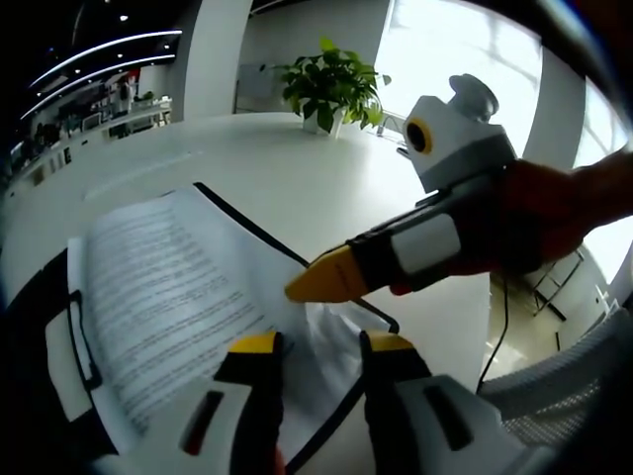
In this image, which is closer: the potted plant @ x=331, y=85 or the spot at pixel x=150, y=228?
spot at pixel x=150, y=228

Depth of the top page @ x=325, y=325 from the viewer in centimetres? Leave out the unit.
12.9

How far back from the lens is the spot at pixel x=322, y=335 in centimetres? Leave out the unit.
12.3

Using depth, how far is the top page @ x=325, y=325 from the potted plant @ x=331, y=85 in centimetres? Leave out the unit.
64.2

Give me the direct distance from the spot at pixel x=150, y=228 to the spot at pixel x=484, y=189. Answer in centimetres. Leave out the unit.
27.6

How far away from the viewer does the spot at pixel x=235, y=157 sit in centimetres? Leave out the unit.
37.2

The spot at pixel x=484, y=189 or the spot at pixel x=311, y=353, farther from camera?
spot at pixel x=311, y=353

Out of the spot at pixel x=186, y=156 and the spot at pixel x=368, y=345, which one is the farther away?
spot at pixel x=186, y=156

